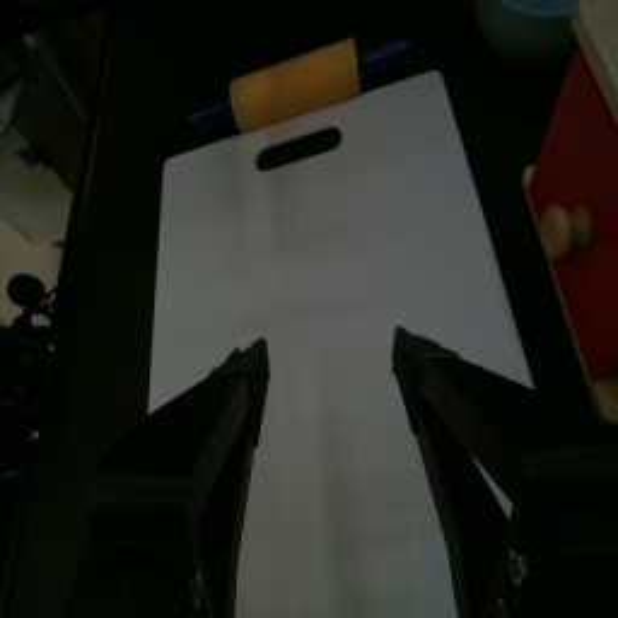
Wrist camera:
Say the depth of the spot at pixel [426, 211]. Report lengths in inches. about 11in
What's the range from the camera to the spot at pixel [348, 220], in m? about 0.30m
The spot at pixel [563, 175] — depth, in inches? about 9in
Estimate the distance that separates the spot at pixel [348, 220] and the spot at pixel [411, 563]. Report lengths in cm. about 18cm
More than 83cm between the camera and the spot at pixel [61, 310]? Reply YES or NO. NO
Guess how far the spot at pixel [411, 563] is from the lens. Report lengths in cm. about 21cm
